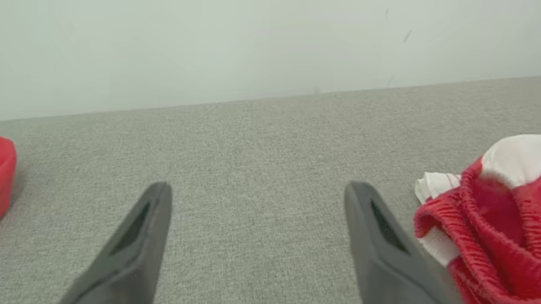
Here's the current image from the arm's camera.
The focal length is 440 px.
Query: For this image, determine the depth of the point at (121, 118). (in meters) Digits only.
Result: 0.380
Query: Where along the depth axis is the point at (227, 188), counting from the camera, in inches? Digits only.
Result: 10.8
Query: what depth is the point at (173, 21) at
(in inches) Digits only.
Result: 20.2
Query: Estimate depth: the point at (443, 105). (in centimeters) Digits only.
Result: 38.7
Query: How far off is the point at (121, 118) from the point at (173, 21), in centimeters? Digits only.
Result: 18.4
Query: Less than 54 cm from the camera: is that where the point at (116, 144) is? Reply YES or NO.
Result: YES
